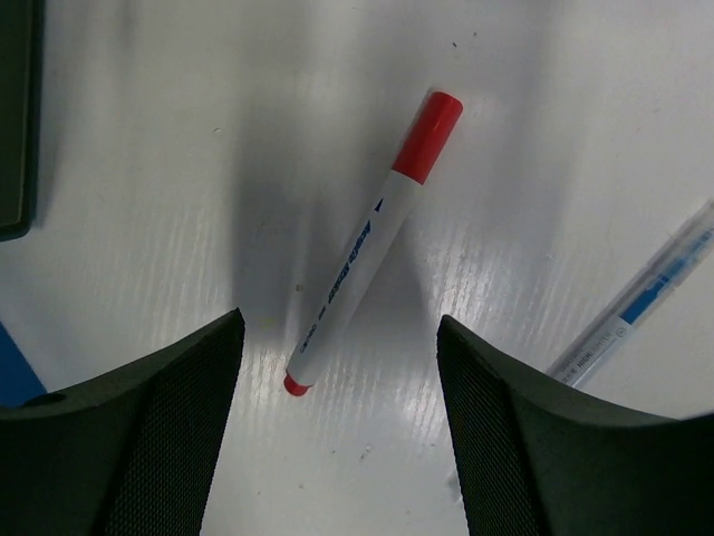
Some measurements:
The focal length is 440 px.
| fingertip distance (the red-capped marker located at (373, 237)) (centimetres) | 4 |
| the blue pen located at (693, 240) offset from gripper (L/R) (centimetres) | right by 13 |
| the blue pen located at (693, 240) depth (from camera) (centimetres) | 17 |
